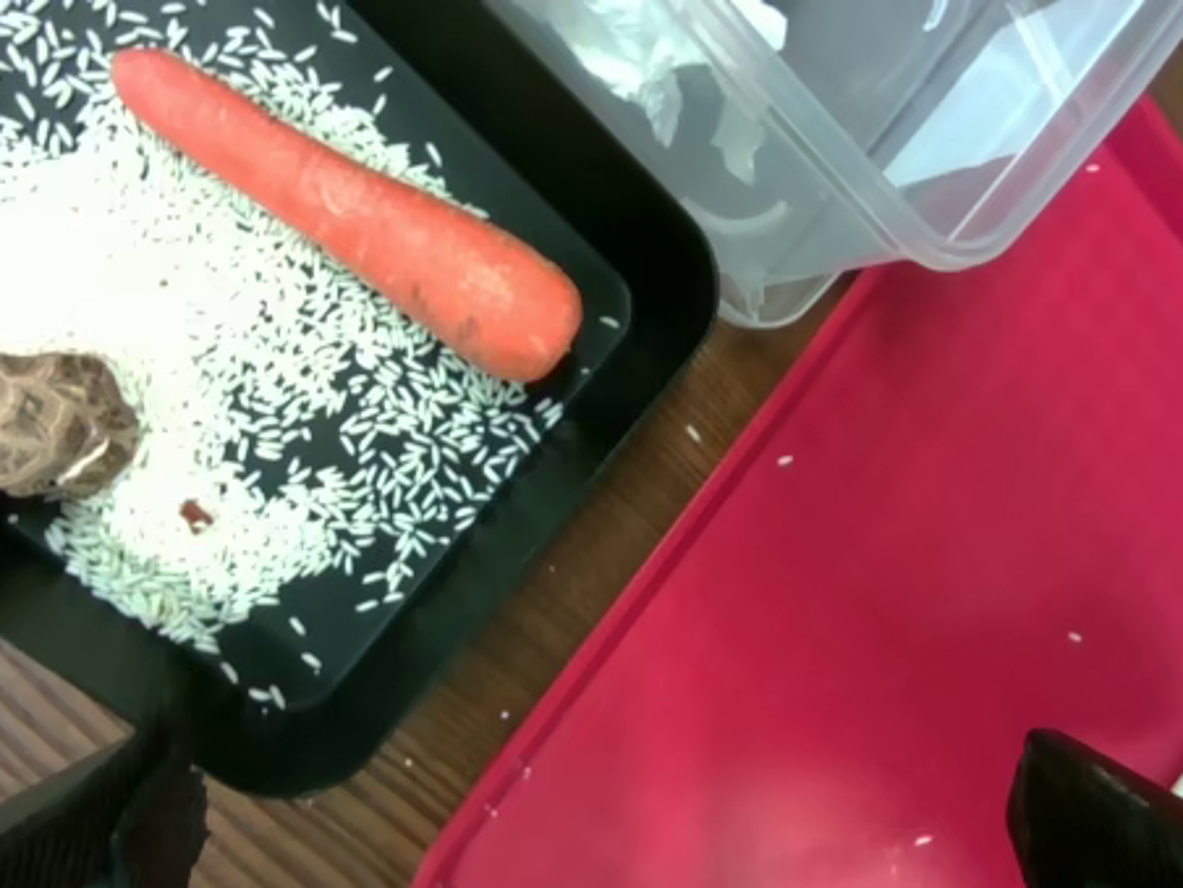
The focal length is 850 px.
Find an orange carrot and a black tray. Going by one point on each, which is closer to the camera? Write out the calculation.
Orange carrot: pixel (451, 265), depth ≈ 21.8 cm
Black tray: pixel (543, 168), depth ≈ 24.8 cm
Depths: 21.8 < 24.8
Answer: orange carrot
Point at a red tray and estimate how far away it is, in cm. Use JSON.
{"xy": [1071, 538], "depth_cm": 33.5}
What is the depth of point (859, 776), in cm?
30.5
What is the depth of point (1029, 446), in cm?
32.6
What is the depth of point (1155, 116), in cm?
32.5
